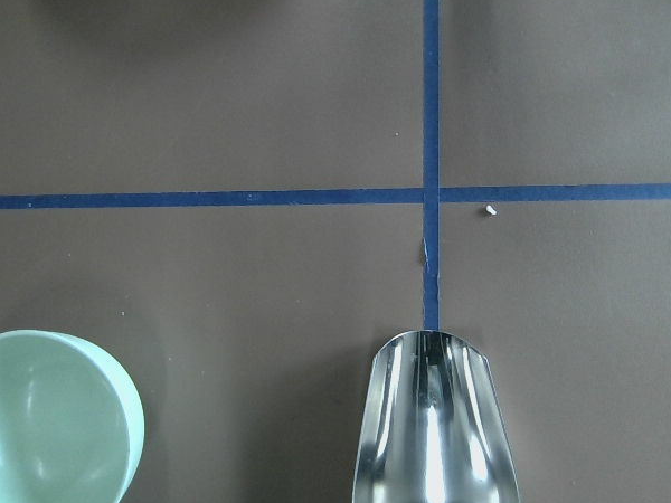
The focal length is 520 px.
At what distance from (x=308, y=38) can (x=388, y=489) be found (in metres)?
0.296

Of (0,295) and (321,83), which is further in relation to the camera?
(0,295)

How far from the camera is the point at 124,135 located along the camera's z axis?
36.7cm

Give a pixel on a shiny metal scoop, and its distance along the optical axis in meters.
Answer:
[438, 435], 0.318 meters

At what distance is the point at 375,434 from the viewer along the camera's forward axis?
0.319 m

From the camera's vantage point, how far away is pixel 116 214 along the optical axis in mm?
368

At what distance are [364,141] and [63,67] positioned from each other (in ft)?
0.739

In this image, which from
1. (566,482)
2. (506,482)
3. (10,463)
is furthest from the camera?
(10,463)

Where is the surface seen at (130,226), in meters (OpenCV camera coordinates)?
(-0.145, -0.018, 0.367)

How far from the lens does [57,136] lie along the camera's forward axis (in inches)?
14.70

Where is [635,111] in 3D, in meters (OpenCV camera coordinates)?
(0.191, -0.089, 0.325)

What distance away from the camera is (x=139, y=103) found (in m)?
0.366

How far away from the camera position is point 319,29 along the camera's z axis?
350mm

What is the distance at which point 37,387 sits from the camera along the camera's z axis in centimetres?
36.5

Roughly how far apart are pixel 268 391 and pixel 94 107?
0.775 feet

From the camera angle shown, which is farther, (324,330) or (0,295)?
(0,295)

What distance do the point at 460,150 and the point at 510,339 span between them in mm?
128

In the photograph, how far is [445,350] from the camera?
33.0cm
